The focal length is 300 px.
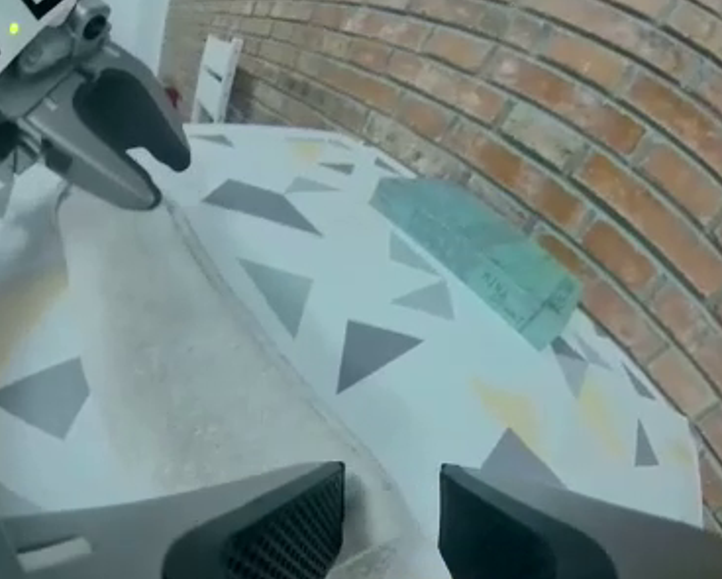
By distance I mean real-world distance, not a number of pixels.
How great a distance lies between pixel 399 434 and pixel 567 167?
381 millimetres

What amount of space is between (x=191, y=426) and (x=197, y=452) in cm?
1.2

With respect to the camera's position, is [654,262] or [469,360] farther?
[654,262]

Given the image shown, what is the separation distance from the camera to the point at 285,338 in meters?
0.171

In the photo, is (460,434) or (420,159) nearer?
(460,434)

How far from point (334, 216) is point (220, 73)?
883 millimetres

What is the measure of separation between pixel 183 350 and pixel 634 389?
0.437 metres

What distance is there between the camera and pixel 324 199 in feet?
1.059

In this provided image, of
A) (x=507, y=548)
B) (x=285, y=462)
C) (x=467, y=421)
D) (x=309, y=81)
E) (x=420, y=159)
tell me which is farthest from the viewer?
(x=309, y=81)

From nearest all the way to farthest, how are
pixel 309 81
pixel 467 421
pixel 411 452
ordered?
pixel 411 452 → pixel 467 421 → pixel 309 81

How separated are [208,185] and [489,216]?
329mm

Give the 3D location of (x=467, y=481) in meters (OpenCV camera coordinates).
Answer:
(0.035, 0.064, 0.082)

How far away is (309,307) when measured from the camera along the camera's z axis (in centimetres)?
19.6

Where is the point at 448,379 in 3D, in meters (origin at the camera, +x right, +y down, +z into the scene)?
(0.058, 0.060, 0.185)

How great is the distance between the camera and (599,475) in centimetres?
15.2

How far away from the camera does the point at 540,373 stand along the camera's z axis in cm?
21.8

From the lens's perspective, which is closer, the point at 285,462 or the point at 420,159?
the point at 285,462

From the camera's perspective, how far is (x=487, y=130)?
381 mm

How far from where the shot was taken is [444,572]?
9.5 cm

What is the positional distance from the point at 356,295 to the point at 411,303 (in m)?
0.046

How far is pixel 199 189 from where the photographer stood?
26.3 cm

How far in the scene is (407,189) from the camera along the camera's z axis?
0.330m

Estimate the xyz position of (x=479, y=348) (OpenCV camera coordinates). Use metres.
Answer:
(0.094, 0.046, 0.219)
